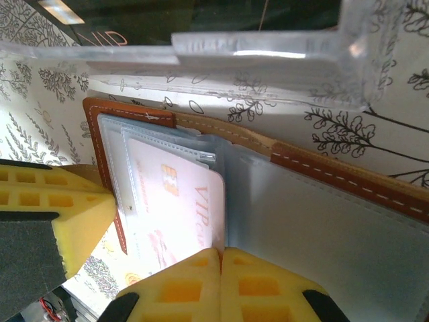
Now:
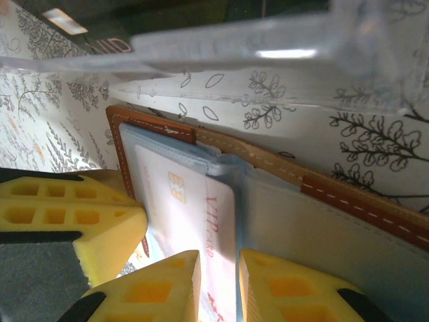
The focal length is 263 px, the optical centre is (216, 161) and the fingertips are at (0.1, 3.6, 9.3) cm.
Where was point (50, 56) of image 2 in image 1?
[19, 43]
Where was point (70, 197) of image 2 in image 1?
[41, 183]
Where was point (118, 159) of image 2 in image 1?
[94, 152]
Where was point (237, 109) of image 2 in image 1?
[223, 104]
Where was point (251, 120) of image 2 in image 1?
[235, 114]
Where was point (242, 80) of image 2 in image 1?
[227, 78]
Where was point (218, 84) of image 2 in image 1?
[204, 80]
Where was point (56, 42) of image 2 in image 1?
[29, 29]
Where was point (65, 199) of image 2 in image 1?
[36, 184]
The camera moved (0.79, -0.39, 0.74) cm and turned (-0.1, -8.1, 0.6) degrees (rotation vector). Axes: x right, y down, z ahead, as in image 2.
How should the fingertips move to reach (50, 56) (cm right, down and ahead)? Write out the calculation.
Same point in image 1: (19, 43)
Lens distortion: small
Corrected for the turn = (19, 43) rotated by (0.1, 8.1, -0.6) degrees = (71, 55)
Shift in x = 71 - 50 = 21 px
Pixels from centre = 71 - 216 = -145 px
Depth = (focal length × move right - pixels from centre × move ahead) / shift = (263 × 0.79 - (-145) × 0.74) / 21 = (207.77 - (-107.3)) / 21 = 315.07 / 21 = 15.0 cm
Right of the camera ≈ -9.7 cm
Down from the camera ≈ -6.0 cm
From the fingertips = (right, down, depth) - fingertips = (-9.7, -6.0, 15.0) - (0.1, 3.6, 9.3) = (-9.8, -9.6, 5.7) cm
Is that point where the fingertips would close? no
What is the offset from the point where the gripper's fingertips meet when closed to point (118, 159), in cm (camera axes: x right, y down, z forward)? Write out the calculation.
Same point in image 1: (94, 152)
Lens distortion: small
Corrected for the turn = (94, 152) rotated by (0.1, 8.1, -0.6) degrees = (137, 153)
Shift in x = 137 - 118 = 19 px
Pixels from centre = 137 - 216 = -79 px
Depth = (focal length × move right - pixels from centre × move ahead) / shift = (263 × 0.79 - (-79) × 0.74) / 19 = (207.77 - (-58.46)) / 19 = 266.23 / 19 = 14.0 cm
Right of the camera = (x - centre x) × depth / focal length = (118 - 216) × 14.0 / 263 = -5.2 cm
Down from the camera = (y - centre y) × depth / focal length = (159 - 161) × 14.0 / 263 = -0.1 cm
From the fingertips = (right, down, depth) - fingertips = (-5.2, -0.1, 14.0) - (0.1, 3.6, 9.3) = (-5.3, -3.7, 4.7) cm
Is that point where the fingertips would close? no
